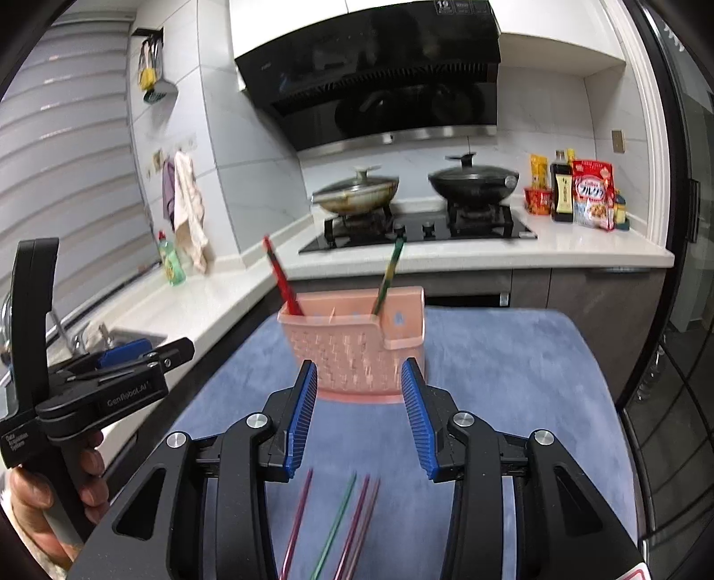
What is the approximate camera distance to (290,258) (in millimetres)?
879

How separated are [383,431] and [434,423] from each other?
0.957 ft

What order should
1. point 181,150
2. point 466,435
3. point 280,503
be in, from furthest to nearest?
point 181,150, point 280,503, point 466,435

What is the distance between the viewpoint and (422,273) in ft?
2.379

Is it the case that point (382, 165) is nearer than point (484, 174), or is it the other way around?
point (484, 174)

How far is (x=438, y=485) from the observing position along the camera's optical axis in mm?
252

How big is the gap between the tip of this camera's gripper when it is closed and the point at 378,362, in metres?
0.226

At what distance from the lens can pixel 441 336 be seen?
49.1 centimetres

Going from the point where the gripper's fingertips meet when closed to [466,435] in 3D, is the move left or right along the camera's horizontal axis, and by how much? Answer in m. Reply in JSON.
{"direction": "right", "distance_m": 0.030}

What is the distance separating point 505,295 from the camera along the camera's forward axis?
2.273ft

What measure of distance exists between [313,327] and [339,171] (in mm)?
1073

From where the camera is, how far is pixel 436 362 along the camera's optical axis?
43.5 cm

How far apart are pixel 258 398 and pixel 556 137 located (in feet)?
4.703

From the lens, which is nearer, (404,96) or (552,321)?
(552,321)

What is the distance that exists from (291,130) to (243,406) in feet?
3.607

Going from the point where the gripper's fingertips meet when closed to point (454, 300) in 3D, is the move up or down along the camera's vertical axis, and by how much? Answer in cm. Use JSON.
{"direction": "up", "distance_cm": 3.4}

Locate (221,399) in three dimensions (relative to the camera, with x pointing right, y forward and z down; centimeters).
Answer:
(-24.6, 42.7, 17.8)

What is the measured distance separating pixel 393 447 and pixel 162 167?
1.130 meters

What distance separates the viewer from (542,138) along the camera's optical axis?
0.861 metres

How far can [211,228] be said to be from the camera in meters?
0.831

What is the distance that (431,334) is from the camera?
50.1cm

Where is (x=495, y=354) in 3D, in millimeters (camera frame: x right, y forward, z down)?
(229, 420, 91)

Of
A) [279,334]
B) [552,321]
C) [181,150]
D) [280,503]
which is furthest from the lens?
[181,150]

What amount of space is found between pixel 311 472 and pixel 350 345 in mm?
172

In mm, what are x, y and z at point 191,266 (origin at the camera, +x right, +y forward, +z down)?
(-660, 943, -131)

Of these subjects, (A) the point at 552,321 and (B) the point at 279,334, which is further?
(B) the point at 279,334

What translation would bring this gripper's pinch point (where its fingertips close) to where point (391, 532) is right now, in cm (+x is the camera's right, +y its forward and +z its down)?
(3.3, 8.1, 20.6)
